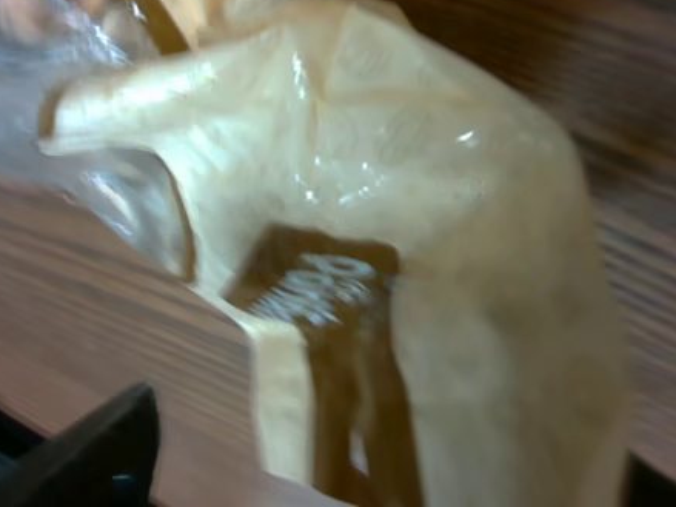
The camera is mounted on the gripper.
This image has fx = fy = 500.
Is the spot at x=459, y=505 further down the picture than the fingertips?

Yes.

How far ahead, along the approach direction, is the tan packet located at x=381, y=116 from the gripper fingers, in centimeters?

1.5 centimeters from the fingertips.

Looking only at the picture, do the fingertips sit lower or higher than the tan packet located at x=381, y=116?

In the picture, the fingertips appear lower than the tan packet located at x=381, y=116.

